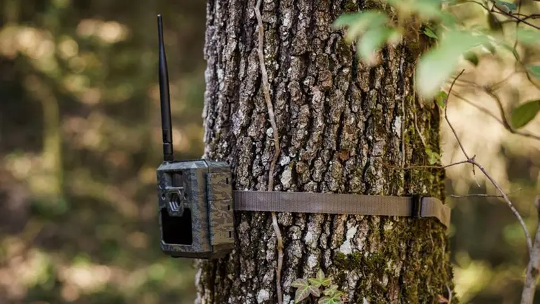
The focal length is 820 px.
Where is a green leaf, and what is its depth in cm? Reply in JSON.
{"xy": [443, 61], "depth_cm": 70.6}
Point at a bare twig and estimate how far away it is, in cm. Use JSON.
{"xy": [489, 176], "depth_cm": 107.5}
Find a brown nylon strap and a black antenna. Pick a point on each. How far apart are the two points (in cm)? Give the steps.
Brown nylon strap: at (337, 204), depth ~ 107.5 cm
Black antenna: at (165, 97), depth ~ 114.8 cm
Difference in the image plane ~ 27.5 cm
Depth difference = 114.8 - 107.5 = 7.3 cm
Distance = sqrt(difference in the image plane**2 + depth difference**2) = sqrt(27.5**2 + 7.3**2) = 28.5 cm
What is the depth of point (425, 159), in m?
1.16
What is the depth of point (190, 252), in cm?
107.8
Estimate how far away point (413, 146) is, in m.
1.14
